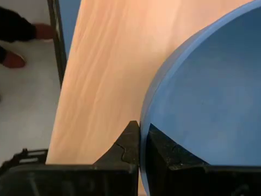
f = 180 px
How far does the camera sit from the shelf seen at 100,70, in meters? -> Looks like 0.173 m.
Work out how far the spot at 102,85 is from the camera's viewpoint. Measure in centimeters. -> Around 17.5 cm.
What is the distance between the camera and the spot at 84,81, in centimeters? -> That's 17.2 cm.
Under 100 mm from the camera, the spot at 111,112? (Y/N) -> N
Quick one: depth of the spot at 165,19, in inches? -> Around 6.7 in.
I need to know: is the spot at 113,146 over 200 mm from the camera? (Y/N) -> N
